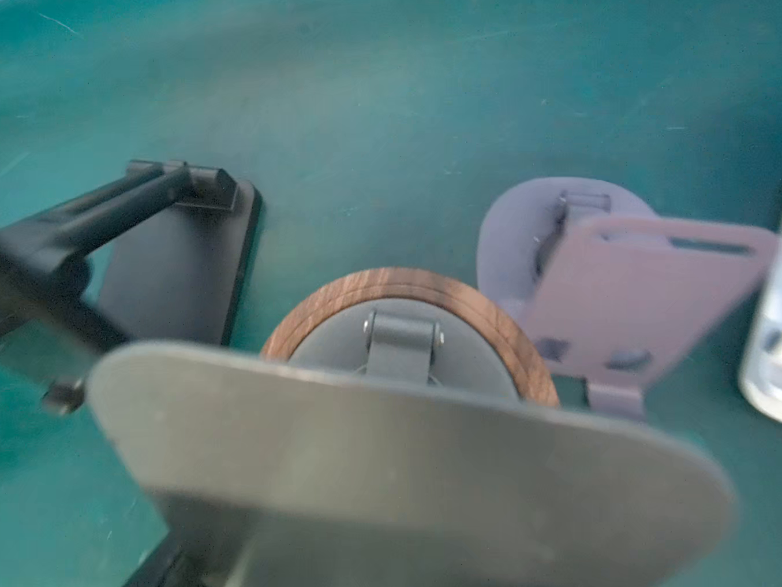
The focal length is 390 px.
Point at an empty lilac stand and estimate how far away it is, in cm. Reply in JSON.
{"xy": [638, 291], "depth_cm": 12.1}
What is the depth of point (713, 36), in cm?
19.8
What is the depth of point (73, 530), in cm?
17.6
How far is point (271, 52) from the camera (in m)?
0.230
